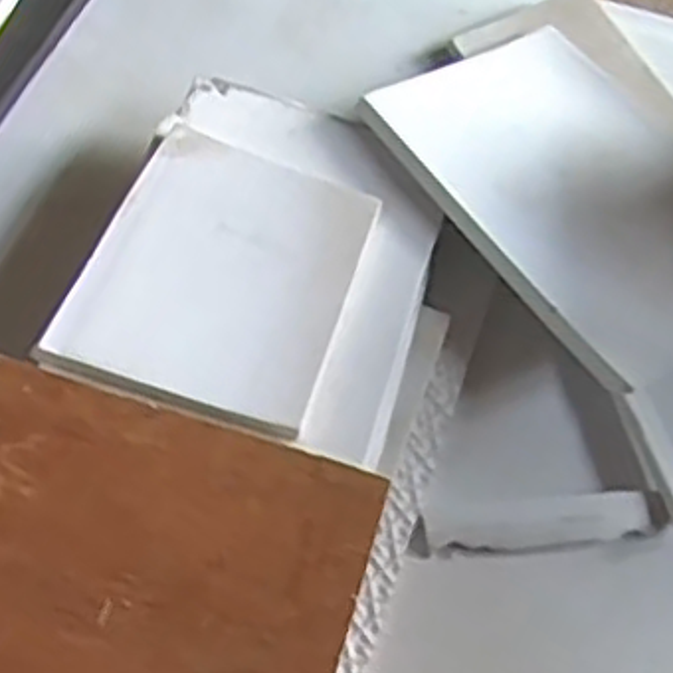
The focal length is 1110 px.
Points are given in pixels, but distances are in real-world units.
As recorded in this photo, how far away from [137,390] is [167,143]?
0.157m

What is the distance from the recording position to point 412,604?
0.598m

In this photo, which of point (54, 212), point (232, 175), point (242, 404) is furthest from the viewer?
point (54, 212)

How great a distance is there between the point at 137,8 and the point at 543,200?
0.323m

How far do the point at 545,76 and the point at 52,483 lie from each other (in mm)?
402

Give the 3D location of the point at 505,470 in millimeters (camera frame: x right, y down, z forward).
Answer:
(95, 75, 632)

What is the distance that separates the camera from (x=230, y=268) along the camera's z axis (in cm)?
61.7

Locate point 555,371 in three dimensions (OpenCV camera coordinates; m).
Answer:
(0.125, 0.020, 0.644)

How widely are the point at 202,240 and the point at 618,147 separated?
0.271 m

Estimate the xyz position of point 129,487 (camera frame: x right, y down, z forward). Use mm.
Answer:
(-103, 75, 553)

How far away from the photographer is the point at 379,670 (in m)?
0.578

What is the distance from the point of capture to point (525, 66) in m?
0.724

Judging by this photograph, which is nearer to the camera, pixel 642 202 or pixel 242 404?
pixel 242 404

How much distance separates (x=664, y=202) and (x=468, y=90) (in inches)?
5.43

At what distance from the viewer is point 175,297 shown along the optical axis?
0.600 m

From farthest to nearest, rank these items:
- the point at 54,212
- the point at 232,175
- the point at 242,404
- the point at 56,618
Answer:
the point at 54,212 → the point at 232,175 → the point at 242,404 → the point at 56,618

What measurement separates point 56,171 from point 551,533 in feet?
1.266

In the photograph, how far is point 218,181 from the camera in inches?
25.15

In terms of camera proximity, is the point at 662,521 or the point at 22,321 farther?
the point at 22,321

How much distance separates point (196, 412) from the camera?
57.8 cm

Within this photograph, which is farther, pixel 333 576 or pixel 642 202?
pixel 642 202

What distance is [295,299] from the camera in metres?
0.617

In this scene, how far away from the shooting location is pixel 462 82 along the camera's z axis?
69.6 cm
